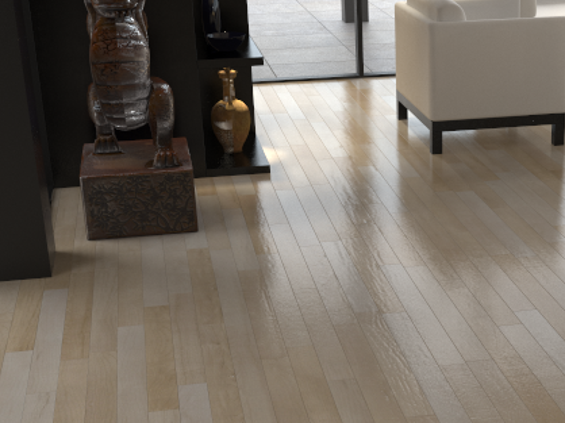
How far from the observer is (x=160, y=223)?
18.7ft

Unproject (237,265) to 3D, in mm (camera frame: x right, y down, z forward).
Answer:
(-195, 238, 5261)

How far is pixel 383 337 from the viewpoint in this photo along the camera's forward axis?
4.40 meters

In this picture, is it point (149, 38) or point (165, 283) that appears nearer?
point (165, 283)

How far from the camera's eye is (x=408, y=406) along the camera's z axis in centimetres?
384

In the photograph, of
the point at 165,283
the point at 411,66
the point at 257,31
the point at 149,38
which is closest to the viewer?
the point at 165,283

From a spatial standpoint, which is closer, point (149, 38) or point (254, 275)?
point (254, 275)

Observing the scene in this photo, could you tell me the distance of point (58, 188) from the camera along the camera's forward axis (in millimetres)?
6600

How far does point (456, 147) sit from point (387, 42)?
238 cm

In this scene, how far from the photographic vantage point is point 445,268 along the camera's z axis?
5092 mm

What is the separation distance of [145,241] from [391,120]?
2.66 metres

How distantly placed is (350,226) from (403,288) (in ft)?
2.92

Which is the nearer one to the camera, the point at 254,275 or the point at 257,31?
the point at 254,275

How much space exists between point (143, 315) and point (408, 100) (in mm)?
3220

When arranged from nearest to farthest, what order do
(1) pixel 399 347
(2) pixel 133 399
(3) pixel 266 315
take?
(2) pixel 133 399 → (1) pixel 399 347 → (3) pixel 266 315

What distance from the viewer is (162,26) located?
253 inches

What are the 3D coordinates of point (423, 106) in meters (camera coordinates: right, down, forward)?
(0.83, -0.62, 7.05)

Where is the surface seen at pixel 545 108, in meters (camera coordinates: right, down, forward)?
(1.54, -0.60, 6.95)

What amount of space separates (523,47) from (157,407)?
12.3 feet

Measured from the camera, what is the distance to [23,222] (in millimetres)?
5155

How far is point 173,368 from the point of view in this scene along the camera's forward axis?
4.24 m

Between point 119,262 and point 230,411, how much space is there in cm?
164

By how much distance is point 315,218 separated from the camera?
19.3ft
